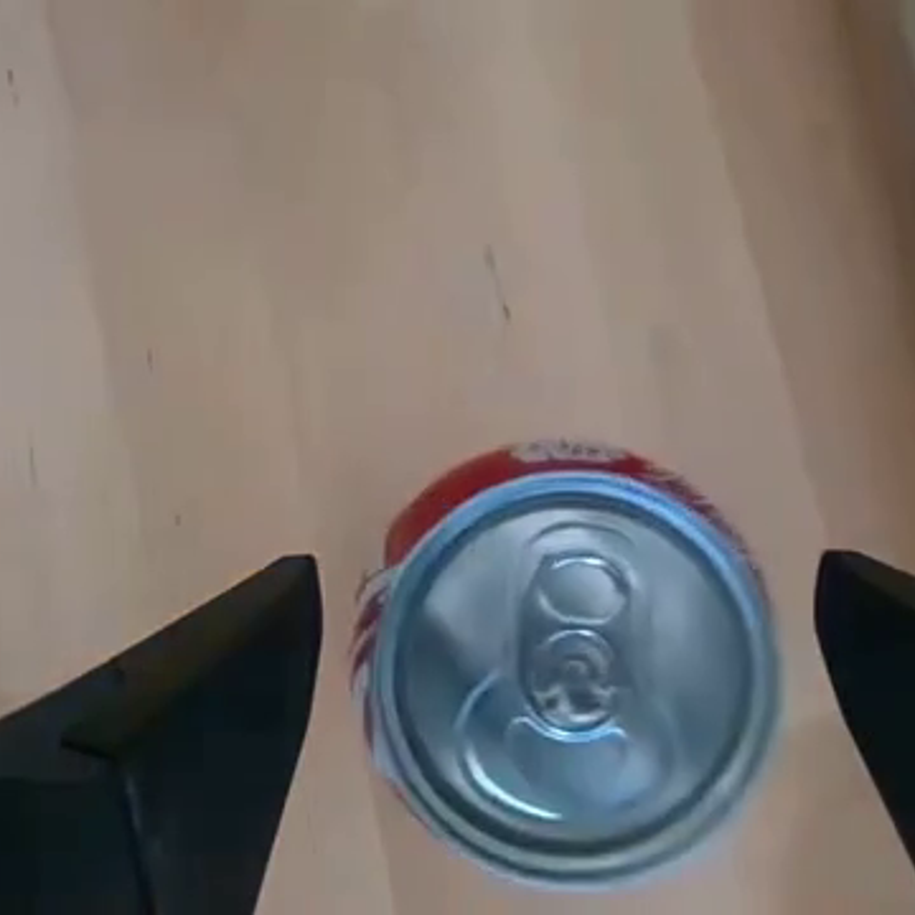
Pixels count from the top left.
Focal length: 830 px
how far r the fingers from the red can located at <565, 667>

11 millimeters

